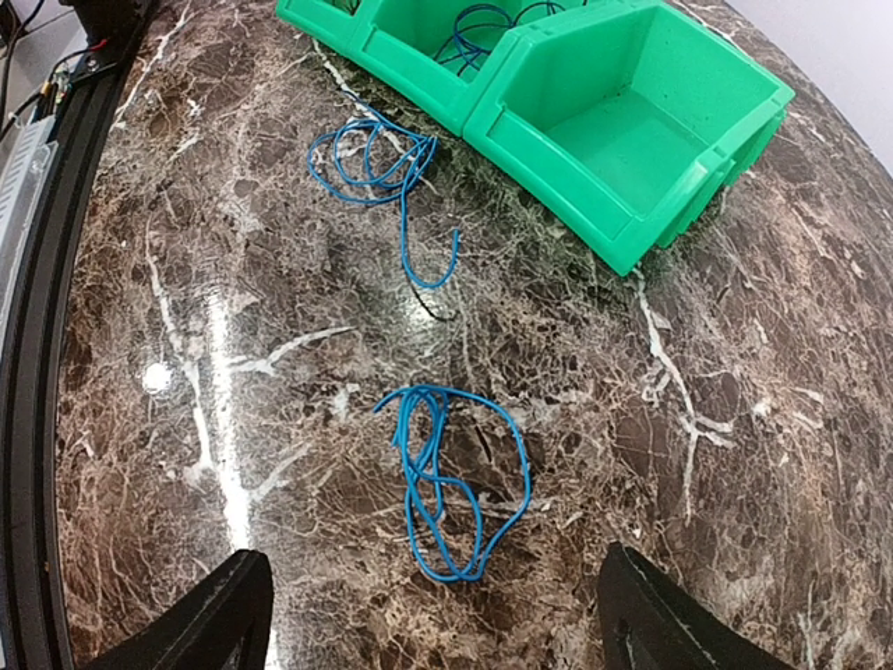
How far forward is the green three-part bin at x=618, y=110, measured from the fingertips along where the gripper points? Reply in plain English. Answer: 0.281 m in the pointing direction.
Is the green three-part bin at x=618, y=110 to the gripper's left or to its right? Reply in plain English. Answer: Right!
